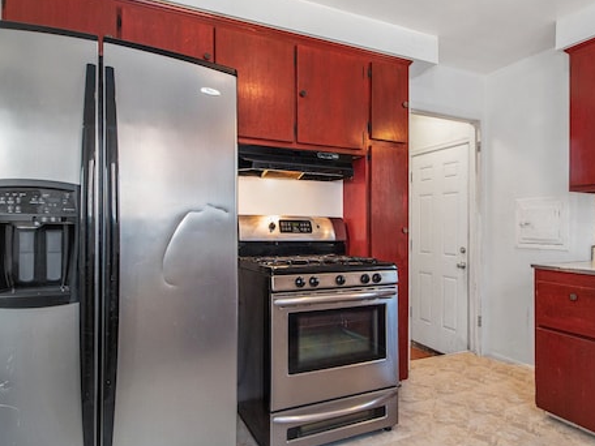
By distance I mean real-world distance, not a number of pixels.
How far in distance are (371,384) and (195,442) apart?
0.99 m

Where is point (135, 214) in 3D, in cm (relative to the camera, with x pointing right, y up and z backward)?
(-63, 3, -158)

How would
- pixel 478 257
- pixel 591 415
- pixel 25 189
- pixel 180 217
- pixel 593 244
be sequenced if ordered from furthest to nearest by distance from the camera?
pixel 478 257 → pixel 593 244 → pixel 591 415 → pixel 180 217 → pixel 25 189

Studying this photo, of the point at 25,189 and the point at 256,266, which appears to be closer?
the point at 25,189

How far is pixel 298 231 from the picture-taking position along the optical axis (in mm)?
2784

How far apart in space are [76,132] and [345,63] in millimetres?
1854

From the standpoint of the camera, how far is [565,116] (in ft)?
9.73

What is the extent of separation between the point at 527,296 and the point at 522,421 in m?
1.18

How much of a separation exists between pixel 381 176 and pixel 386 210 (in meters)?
0.24

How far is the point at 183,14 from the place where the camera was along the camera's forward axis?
7.56 feet

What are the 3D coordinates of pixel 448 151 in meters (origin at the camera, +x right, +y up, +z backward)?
(1.48, 0.69, -3.88)

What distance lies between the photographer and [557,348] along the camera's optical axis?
7.57 ft

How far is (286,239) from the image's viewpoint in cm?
274

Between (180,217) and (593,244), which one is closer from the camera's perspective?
(180,217)

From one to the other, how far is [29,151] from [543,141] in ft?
11.1

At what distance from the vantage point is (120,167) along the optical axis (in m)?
1.55

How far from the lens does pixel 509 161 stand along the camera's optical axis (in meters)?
3.40

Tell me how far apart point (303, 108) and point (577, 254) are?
7.40 ft

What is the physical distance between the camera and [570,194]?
291 centimetres

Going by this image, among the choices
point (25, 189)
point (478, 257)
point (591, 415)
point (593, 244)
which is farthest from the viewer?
point (478, 257)

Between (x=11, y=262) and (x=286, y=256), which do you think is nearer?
(x=11, y=262)

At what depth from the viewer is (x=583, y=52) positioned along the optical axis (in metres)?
2.59

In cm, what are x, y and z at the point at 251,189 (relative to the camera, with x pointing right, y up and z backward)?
(-31, 22, -272)
